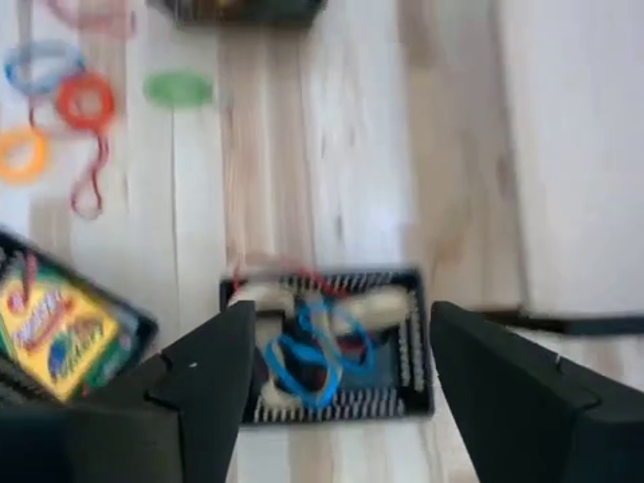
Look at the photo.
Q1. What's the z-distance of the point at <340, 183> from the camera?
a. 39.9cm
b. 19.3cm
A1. a

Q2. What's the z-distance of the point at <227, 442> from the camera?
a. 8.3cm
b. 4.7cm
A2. a

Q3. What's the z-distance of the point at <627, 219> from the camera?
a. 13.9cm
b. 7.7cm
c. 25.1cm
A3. c

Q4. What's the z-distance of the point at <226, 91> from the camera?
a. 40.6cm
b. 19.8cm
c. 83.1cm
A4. a

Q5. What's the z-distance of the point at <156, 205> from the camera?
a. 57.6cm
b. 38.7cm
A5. b

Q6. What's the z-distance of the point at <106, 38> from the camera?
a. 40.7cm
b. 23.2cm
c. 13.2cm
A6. a

